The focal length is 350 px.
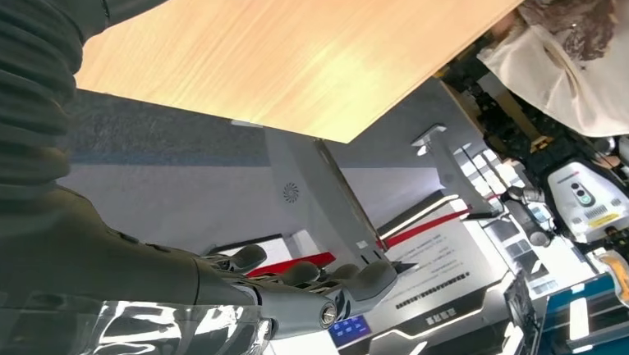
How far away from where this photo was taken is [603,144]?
1749 mm

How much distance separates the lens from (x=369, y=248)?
1456mm

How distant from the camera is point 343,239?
1449 mm

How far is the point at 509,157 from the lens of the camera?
6.368ft

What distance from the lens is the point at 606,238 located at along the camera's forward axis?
1.627m

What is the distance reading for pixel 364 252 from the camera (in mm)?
1445

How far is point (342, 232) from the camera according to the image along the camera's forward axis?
1463mm
